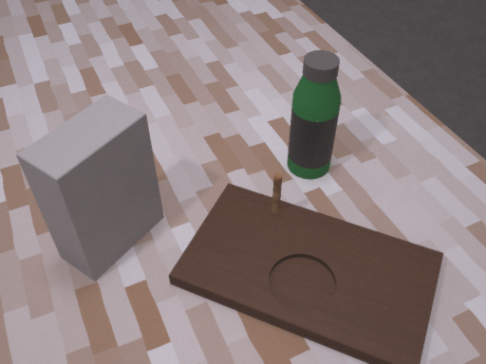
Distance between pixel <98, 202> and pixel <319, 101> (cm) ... 20
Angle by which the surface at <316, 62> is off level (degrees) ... 0
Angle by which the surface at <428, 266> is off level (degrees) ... 0
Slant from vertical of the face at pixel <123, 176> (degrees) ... 0
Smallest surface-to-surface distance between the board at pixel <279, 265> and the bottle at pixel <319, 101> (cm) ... 5
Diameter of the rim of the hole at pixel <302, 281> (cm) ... 5
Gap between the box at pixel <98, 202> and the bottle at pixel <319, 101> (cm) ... 13
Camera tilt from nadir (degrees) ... 44
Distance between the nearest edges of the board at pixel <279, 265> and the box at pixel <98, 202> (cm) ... 4
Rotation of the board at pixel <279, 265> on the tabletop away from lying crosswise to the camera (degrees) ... 24
